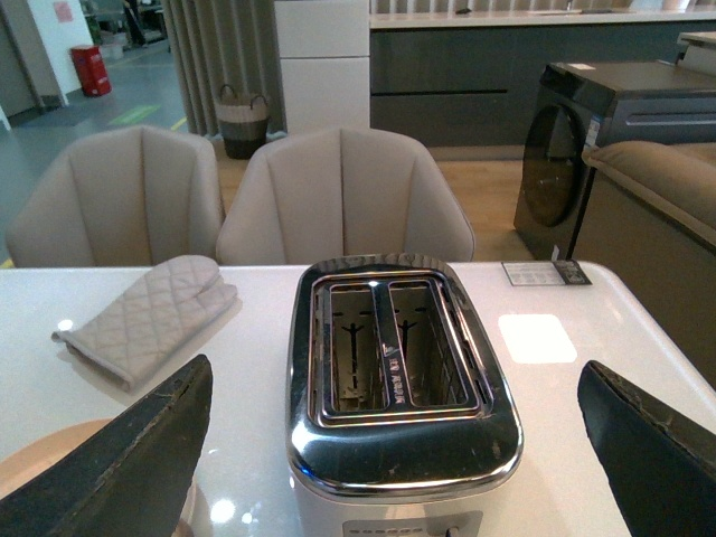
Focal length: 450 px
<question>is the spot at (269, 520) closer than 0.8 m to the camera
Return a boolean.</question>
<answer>true</answer>
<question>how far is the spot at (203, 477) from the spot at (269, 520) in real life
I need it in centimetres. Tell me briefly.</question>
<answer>The spot at (269, 520) and the spot at (203, 477) sit about 8.8 cm from each other.</answer>
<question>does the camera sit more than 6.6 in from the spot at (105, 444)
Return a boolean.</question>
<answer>false</answer>
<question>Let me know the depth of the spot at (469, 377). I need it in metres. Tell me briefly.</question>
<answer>The camera is separated from the spot at (469, 377) by 0.321 m.</answer>
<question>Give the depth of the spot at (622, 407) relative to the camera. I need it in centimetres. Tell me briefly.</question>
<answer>The z-distance from the camera to the spot at (622, 407) is 8.5 cm.</answer>
